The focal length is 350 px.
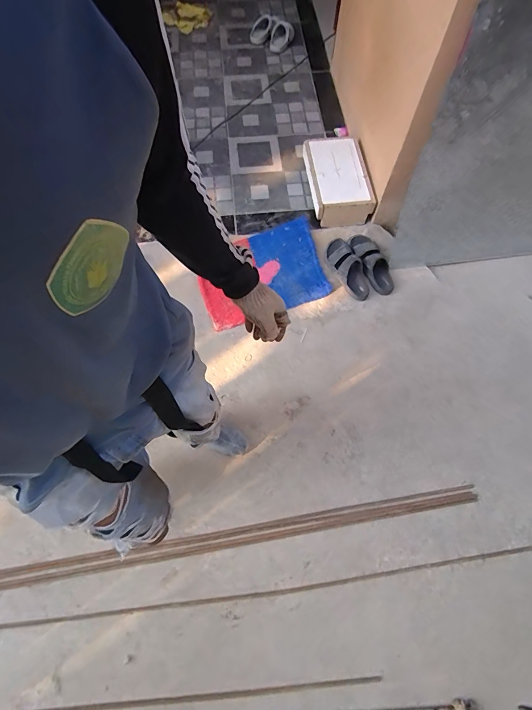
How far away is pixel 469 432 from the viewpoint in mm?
1523

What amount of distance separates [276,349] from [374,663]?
3.834ft

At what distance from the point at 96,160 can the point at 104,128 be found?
1.7 centimetres

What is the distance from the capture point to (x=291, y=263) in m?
1.757

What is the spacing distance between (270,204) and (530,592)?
201.3 centimetres

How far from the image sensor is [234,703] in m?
1.129

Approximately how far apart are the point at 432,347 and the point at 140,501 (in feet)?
4.889

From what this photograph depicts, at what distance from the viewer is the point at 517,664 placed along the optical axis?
1176mm

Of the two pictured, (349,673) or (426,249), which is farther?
(426,249)

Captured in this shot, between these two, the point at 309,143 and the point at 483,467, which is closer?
the point at 483,467

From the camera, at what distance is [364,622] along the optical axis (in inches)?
47.69

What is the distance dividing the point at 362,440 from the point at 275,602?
0.675m

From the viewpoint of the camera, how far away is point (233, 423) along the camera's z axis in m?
1.474

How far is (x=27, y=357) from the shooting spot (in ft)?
0.786

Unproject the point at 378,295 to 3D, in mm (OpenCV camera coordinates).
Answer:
(572, -301, 1786)

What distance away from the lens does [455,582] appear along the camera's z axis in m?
1.268

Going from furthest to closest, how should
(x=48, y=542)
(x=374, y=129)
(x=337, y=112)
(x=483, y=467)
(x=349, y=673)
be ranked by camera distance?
(x=337, y=112), (x=374, y=129), (x=483, y=467), (x=48, y=542), (x=349, y=673)

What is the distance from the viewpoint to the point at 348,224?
1.865m

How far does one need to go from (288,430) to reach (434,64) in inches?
54.21

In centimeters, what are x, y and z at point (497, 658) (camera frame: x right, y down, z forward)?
(77.7, 101.8, 117.7)

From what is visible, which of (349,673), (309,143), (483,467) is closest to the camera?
(349,673)

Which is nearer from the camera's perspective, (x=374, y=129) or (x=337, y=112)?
(x=374, y=129)

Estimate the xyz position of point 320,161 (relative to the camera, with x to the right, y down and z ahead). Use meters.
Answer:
(0.280, -0.996, 1.808)
